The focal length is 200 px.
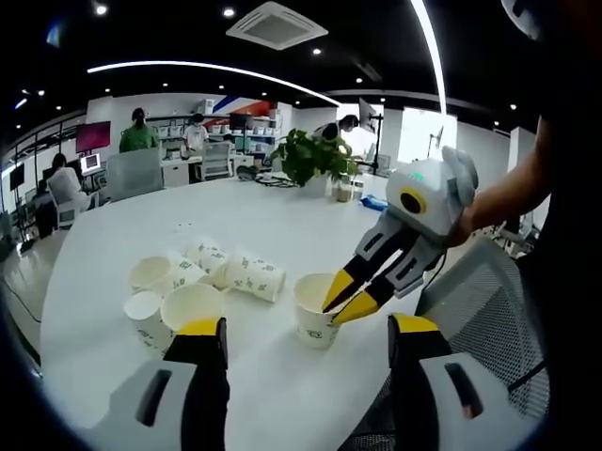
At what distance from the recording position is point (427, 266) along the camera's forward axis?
162 millimetres

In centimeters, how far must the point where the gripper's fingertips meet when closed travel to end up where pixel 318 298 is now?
12.5

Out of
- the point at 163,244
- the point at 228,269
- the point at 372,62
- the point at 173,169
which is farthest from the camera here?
the point at 372,62

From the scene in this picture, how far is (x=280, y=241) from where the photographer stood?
0.494 m

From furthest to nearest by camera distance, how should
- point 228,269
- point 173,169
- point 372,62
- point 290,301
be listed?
point 372,62 → point 173,169 → point 290,301 → point 228,269

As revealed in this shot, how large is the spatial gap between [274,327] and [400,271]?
0.186 meters

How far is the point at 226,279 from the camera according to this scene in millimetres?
287

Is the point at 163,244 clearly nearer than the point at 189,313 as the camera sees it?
No

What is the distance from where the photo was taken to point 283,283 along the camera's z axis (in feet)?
1.052

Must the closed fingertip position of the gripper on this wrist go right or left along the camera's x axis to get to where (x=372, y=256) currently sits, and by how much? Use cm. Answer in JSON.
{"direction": "right", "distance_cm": 7.1}

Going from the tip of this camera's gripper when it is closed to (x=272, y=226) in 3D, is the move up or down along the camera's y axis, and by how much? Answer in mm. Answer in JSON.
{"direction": "up", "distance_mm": 45}

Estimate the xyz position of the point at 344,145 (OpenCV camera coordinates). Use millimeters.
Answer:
(170, -349, 810)

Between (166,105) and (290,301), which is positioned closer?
(290,301)

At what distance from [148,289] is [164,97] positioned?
17.837 feet

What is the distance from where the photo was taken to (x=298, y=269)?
391 millimetres

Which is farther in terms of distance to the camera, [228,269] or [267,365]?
[228,269]

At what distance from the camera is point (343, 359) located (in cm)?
20.9

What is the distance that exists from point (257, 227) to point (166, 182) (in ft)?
8.126

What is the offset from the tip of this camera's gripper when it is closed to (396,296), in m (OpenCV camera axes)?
(0.089, 0.017, 0.042)

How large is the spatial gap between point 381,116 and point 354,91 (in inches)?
146.84

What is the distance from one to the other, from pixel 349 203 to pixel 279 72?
464.5cm

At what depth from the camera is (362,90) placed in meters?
4.496

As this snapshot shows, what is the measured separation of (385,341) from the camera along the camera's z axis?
9.14 inches

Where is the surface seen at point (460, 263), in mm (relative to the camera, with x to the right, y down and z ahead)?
(280, 70, 276)

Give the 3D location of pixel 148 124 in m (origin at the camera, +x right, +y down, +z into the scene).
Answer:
(-3.627, -2.314, 3.049)

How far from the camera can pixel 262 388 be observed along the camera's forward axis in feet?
0.536

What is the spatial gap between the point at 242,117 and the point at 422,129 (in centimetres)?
459.6
